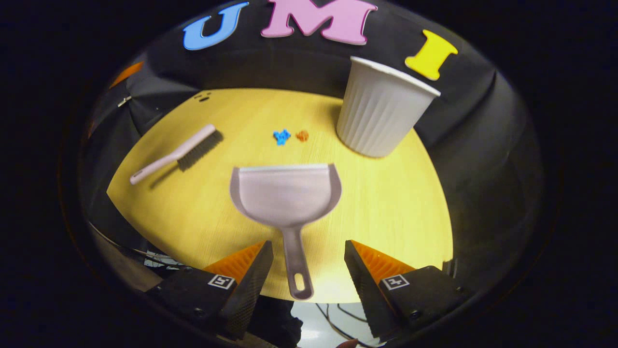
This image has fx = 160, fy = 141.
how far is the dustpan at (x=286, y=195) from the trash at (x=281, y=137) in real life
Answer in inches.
7.0

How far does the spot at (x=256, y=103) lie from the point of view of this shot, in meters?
0.503

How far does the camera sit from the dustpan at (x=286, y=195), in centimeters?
28.7

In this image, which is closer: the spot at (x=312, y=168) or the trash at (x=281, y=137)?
spot at (x=312, y=168)

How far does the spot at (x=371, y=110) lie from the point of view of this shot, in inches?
10.8

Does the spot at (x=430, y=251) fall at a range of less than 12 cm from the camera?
No

